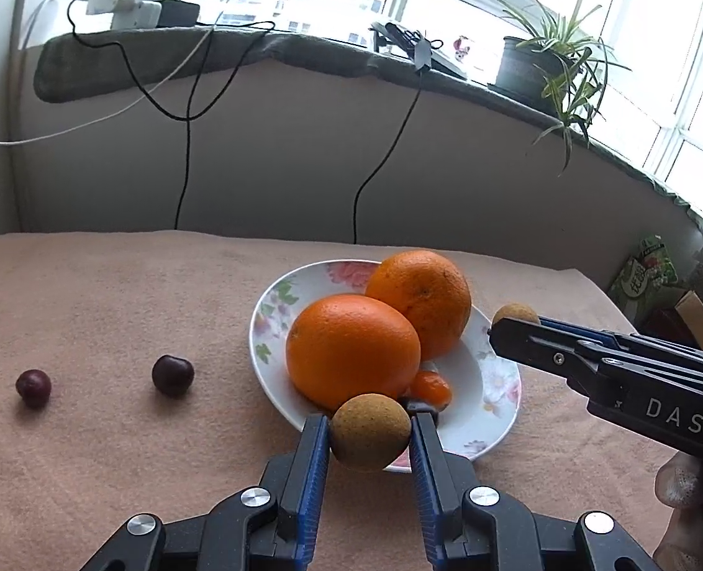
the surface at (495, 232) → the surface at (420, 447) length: 56.8 cm
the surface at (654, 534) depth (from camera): 16.6 cm
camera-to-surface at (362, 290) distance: 29.3 cm
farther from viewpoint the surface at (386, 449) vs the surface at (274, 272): the surface at (274, 272)
